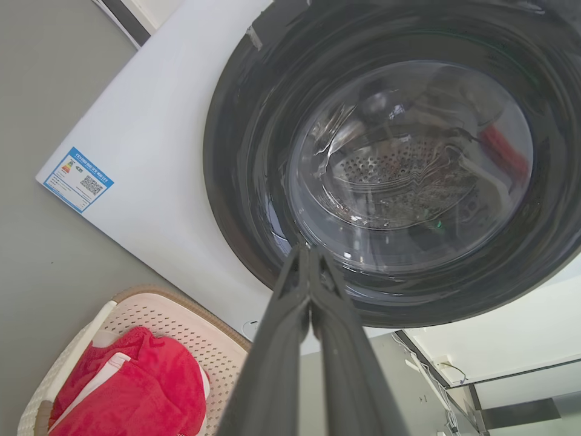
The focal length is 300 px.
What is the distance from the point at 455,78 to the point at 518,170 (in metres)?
0.136

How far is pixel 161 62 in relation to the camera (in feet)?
1.031

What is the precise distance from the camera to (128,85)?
33.5cm

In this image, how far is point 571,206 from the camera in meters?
0.307

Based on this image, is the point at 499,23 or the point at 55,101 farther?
the point at 55,101

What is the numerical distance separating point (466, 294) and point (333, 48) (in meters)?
0.378

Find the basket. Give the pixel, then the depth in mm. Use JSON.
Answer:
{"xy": [169, 315], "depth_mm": 414}

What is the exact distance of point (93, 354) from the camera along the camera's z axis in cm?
38.1

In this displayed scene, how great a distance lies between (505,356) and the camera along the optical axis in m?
1.158

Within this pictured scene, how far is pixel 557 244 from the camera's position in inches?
13.19

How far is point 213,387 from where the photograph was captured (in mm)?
459

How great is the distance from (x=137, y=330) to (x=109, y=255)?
0.139m

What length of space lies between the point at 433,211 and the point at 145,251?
1.465ft

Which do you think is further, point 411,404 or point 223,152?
point 411,404

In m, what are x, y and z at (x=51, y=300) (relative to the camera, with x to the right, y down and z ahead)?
(-0.320, 0.110, 0.408)

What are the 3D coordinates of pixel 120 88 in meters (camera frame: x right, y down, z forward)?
(-0.195, -0.149, 0.339)

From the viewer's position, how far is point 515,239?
1.174 ft
